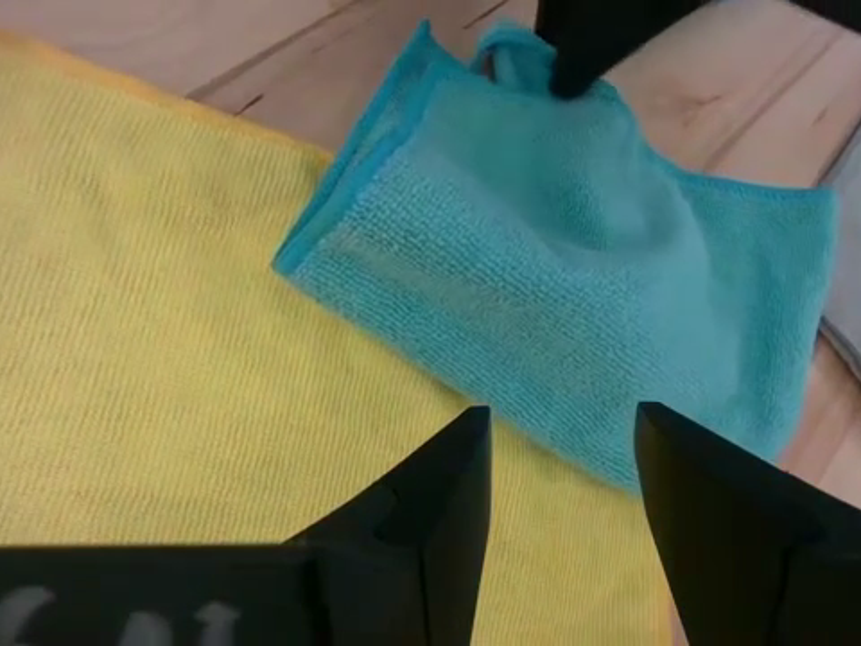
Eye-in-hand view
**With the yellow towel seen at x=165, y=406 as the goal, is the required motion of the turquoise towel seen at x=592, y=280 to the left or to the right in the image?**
Left

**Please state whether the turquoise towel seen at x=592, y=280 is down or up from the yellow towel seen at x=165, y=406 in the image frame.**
Up

